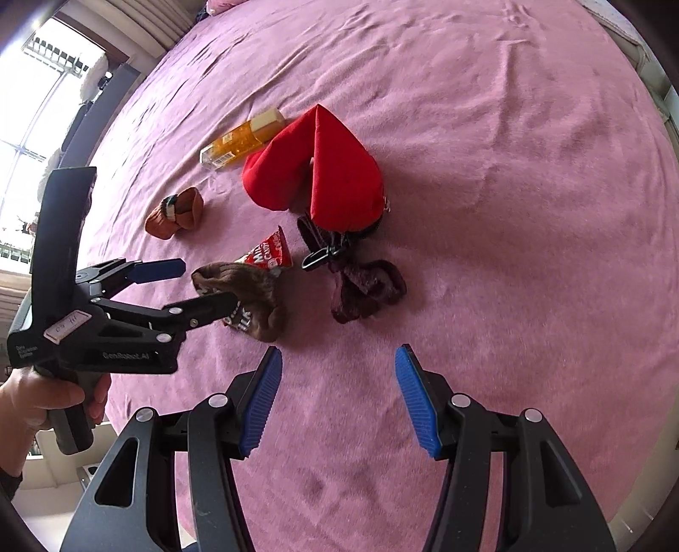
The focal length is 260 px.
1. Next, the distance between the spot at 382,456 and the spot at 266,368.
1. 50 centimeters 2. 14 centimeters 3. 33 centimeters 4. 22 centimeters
2
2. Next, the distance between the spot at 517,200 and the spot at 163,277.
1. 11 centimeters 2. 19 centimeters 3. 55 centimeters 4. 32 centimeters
4
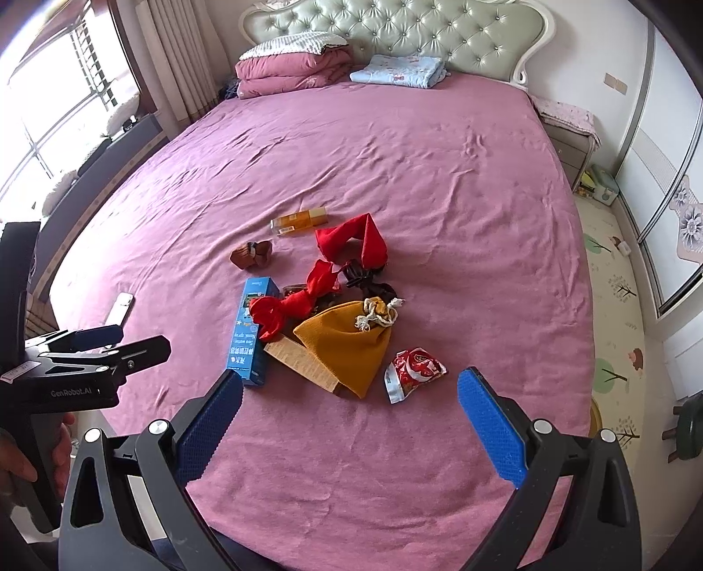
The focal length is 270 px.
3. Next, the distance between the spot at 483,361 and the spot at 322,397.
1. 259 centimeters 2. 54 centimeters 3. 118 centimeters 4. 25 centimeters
4
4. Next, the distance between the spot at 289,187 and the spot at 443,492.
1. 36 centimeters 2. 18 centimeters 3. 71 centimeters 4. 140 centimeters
3
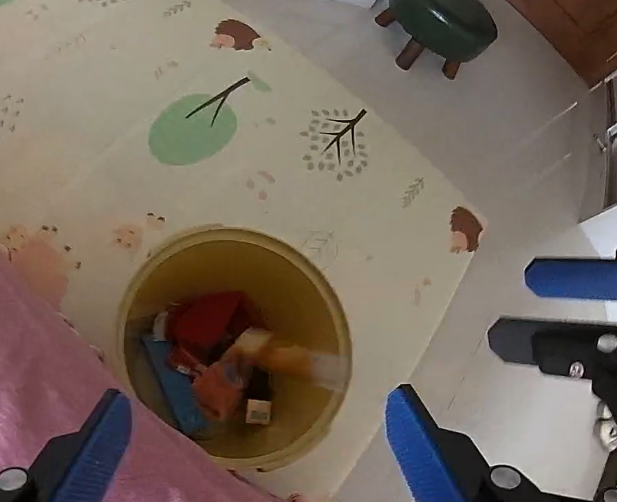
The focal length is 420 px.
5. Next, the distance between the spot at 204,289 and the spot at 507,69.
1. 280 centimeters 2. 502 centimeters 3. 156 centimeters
3
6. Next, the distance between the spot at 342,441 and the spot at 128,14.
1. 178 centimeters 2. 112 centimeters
2
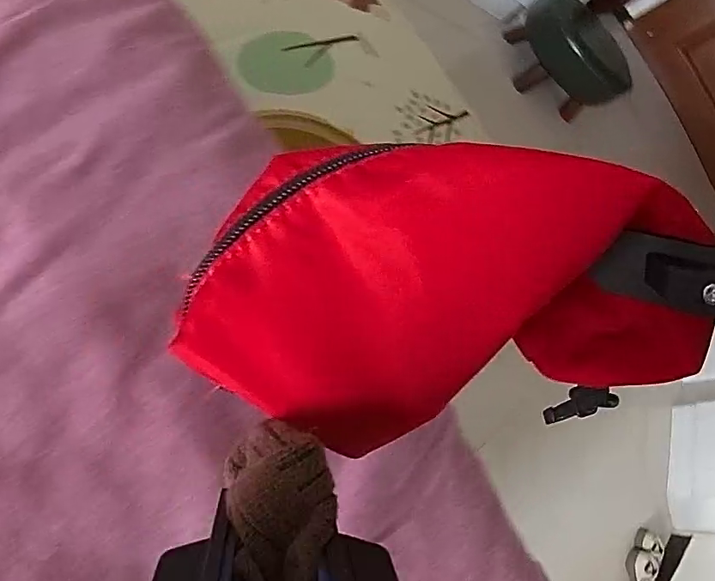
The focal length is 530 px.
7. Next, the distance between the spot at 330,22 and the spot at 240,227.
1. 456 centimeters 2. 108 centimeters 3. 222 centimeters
2
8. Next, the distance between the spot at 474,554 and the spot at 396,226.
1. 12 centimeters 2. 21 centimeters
2
